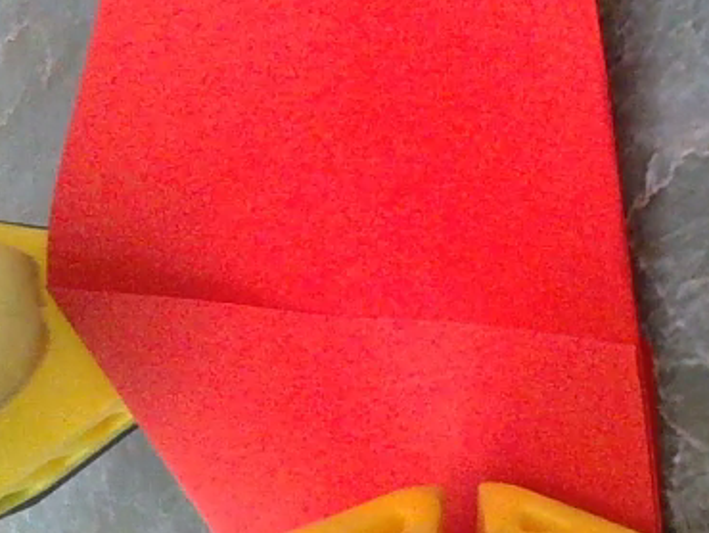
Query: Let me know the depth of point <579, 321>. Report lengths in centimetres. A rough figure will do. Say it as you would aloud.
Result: Eight centimetres
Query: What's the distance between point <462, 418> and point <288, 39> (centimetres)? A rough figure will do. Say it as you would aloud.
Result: Five centimetres
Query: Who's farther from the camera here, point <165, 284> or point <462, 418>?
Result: Point <165, 284>
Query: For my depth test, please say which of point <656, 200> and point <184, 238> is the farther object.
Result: Point <184, 238>
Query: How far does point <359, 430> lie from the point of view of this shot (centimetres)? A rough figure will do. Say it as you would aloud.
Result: Ten centimetres
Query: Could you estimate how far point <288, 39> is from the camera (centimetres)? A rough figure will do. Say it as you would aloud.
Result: Ten centimetres
